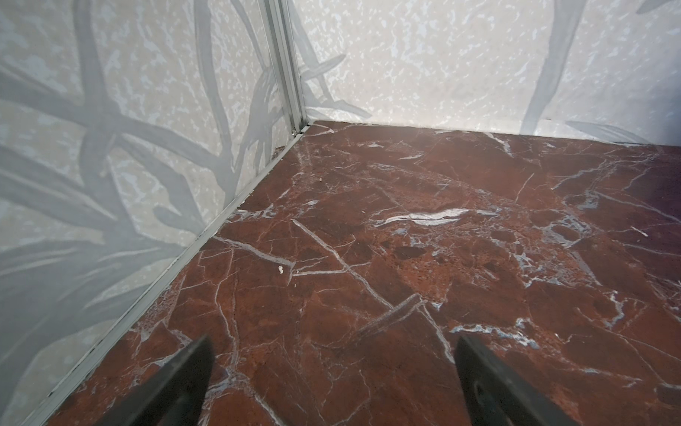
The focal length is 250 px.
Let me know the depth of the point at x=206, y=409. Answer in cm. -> 16.4 cm
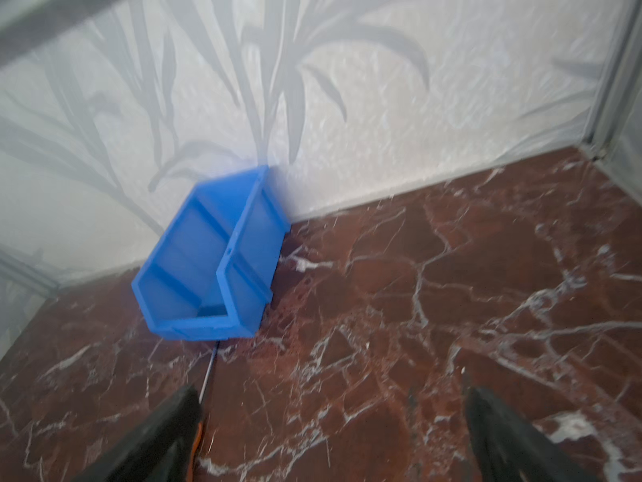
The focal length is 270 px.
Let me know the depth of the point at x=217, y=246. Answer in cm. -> 51.6 cm
